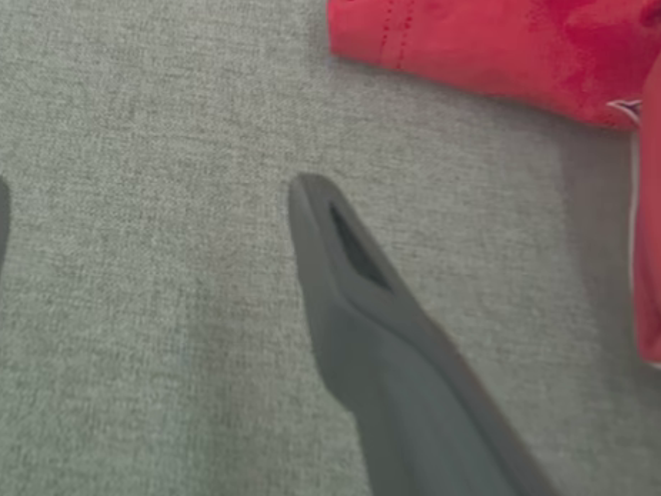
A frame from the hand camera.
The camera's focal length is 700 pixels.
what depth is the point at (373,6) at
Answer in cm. 19.1
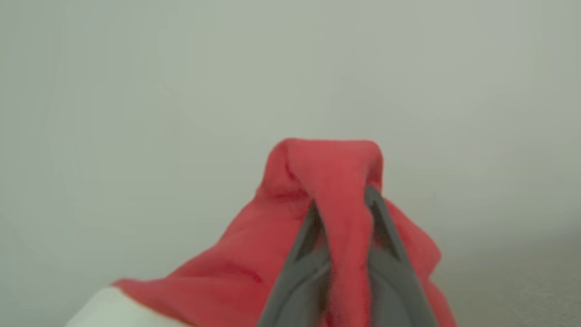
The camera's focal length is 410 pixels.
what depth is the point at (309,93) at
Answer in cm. 42.5
